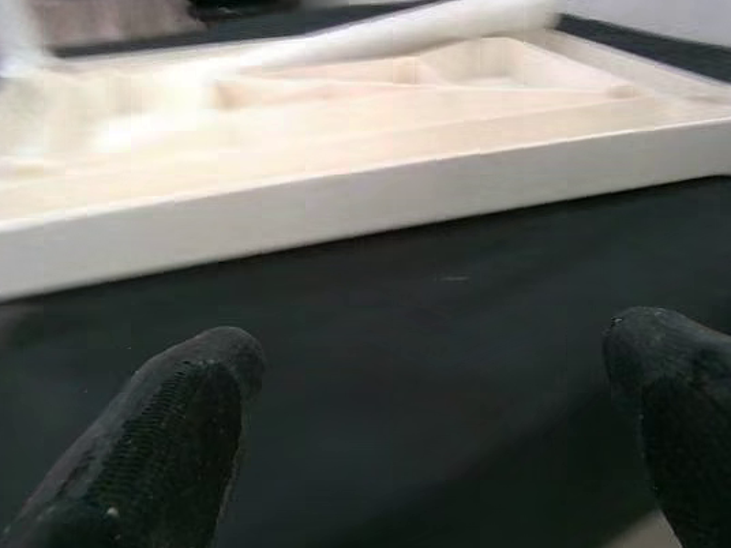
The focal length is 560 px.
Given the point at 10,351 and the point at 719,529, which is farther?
the point at 10,351

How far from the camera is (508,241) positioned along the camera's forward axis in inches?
9.39

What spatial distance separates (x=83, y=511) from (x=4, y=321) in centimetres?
17.9

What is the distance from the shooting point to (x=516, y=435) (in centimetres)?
15.4

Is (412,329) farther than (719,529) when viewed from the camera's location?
Yes

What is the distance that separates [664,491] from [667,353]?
2.0 cm

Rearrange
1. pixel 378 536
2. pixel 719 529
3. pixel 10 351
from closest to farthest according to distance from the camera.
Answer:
pixel 719 529 < pixel 378 536 < pixel 10 351

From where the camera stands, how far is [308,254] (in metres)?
0.226

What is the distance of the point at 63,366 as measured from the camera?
0.184 metres

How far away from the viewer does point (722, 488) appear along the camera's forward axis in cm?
6.5

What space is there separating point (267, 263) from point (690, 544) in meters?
0.178

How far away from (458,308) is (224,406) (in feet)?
0.425

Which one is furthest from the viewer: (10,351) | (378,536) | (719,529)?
(10,351)

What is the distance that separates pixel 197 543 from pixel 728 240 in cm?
23.5

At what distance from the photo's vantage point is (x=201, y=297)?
0.211m

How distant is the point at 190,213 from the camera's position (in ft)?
0.717

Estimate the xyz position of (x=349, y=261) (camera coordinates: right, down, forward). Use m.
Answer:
(-0.006, -0.005, 0.219)

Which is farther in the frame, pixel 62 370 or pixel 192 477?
pixel 62 370

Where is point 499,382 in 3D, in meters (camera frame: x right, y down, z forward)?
(0.042, 0.034, 0.170)

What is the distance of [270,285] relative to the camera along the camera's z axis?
0.717ft

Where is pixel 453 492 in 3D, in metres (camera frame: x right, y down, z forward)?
(0.023, 0.058, 0.146)

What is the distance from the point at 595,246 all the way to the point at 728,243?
54 mm

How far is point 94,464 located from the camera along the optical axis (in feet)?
0.206
